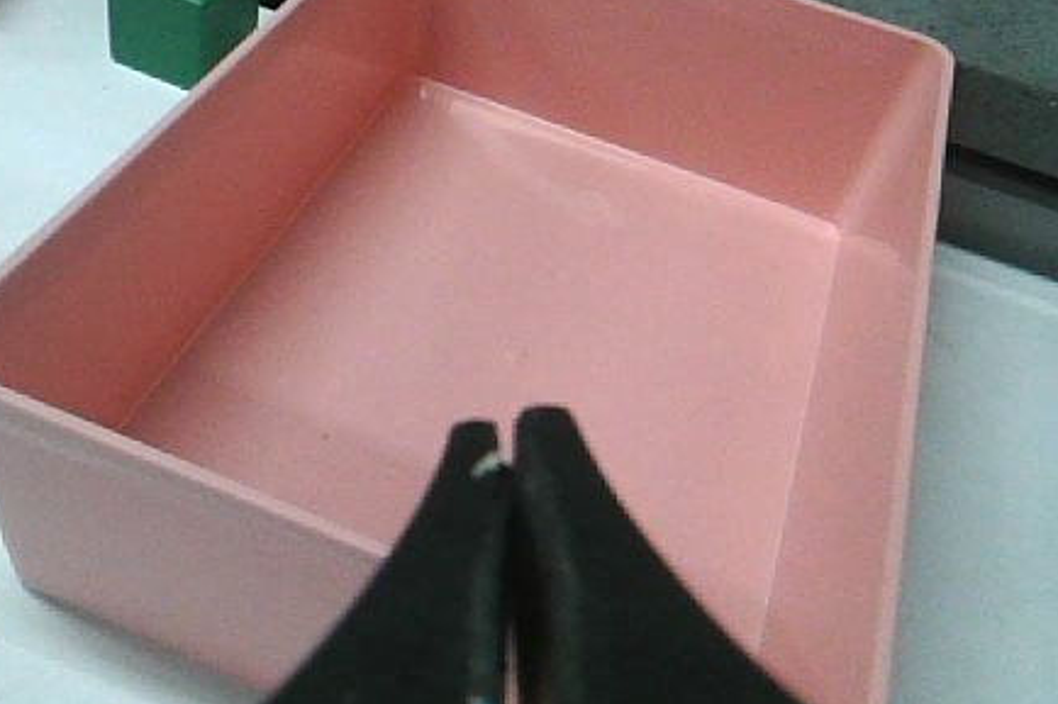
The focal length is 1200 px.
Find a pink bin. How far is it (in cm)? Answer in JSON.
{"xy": [530, 159], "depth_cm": 54.7}
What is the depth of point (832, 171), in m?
0.538
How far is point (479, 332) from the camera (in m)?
0.459
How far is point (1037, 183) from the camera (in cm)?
53.7
